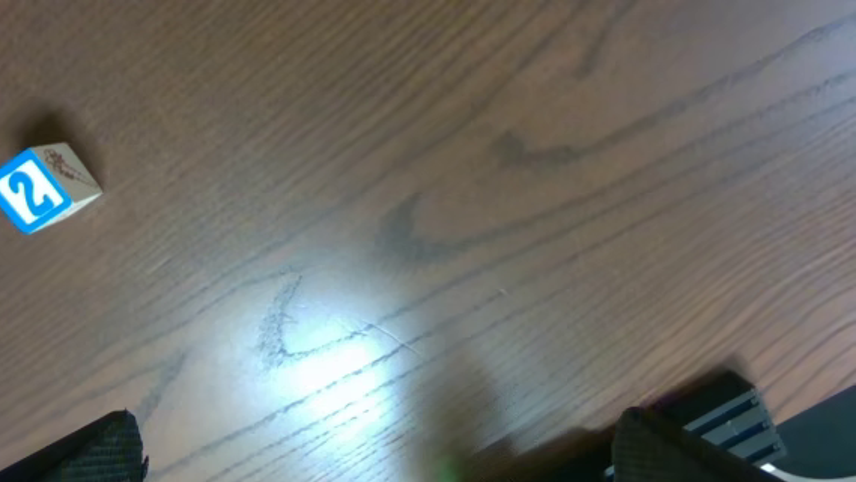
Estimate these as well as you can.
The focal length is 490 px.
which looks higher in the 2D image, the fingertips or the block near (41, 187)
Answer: the block near (41, 187)
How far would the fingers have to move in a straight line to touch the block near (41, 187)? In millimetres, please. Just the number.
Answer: 206
